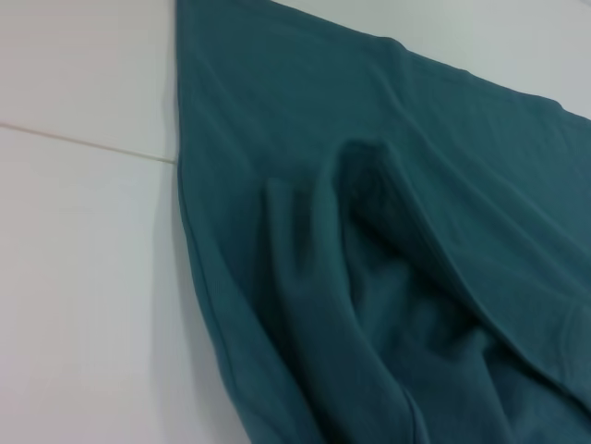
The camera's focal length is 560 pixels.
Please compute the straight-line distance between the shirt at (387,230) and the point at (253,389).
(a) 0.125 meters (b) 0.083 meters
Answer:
(a)
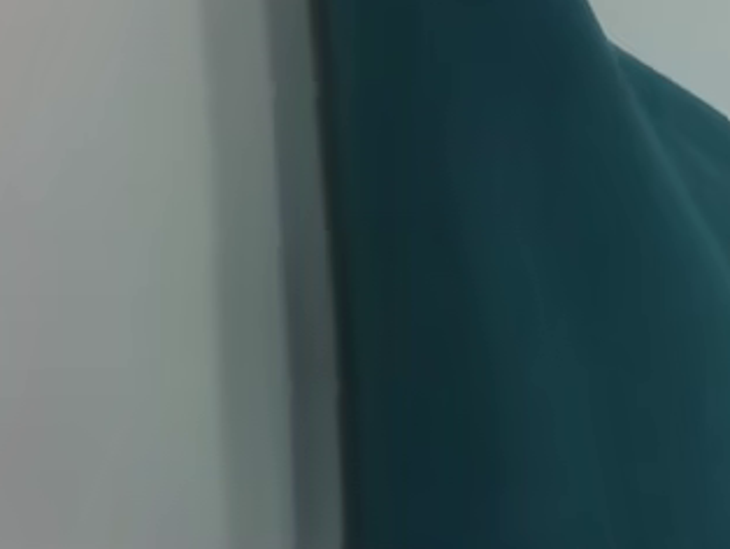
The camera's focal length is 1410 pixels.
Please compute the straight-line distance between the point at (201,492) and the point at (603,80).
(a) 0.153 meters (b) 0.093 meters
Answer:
(b)
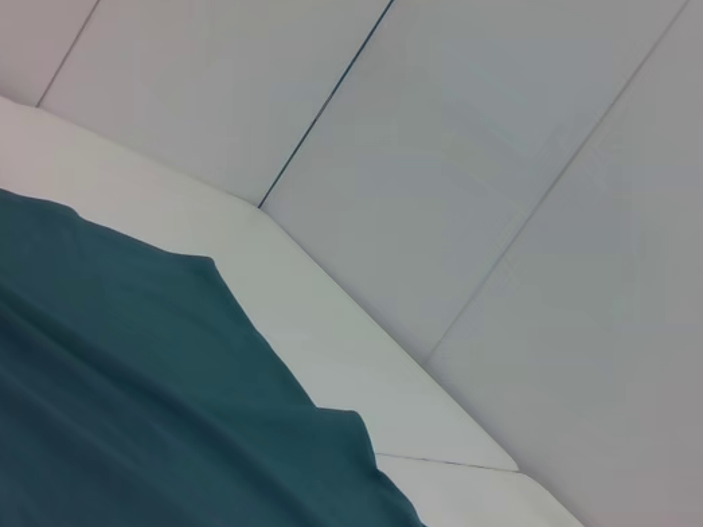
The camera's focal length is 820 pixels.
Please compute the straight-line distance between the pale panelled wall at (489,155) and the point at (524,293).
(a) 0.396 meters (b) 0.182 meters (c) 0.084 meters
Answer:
(b)
